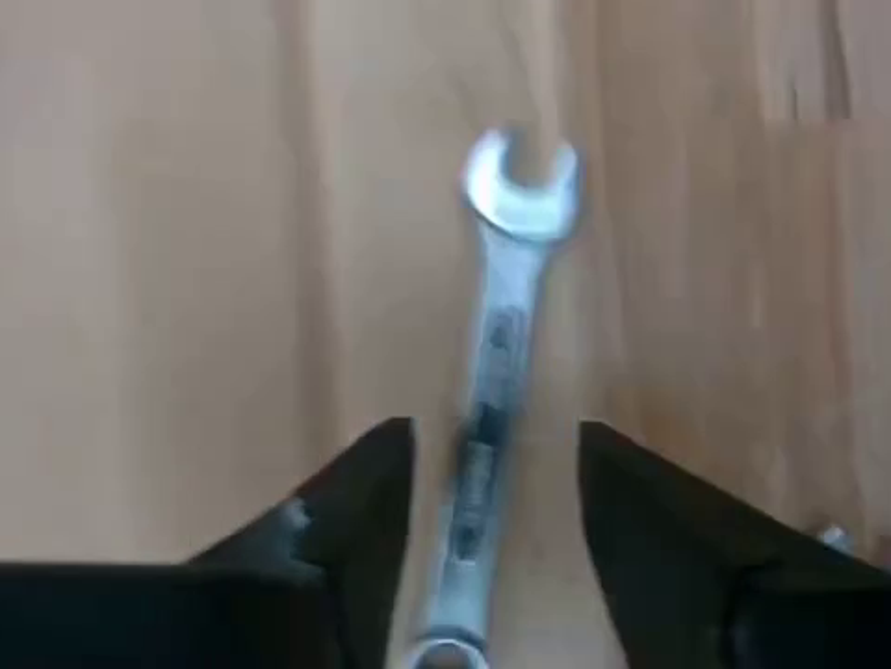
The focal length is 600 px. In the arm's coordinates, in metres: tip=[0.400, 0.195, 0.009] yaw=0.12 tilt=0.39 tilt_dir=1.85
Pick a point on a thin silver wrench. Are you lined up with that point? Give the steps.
Thin silver wrench: at (494, 374)
Spot straight below the gripper: (497, 430)
Offset right in the image ≈ -0.001 m
Offset up in the image ≈ 0.011 m
Image right, in the arm's axes = (cos(yaw), sin(yaw)) = (cos(0.12), sin(0.12)) = (0.993, 0.120)
Image up, in the arm's axes = (-sin(yaw), cos(yaw)) = (-0.120, 0.993)
Move = offset right × image right + offset up × image up = -0.001 × (0.993, 0.120) + 0.011 × (-0.120, 0.993) = (-0.002, 0.011) m
Target = tip + move = (0.400, 0.195) + (-0.002, 0.011) = (0.398, 0.206) m
Length of the move = √((-0.002)² + 0.011²) = 0.011 m
Lined up (within 0.02 m)? 0.011 < 0.02, so yes
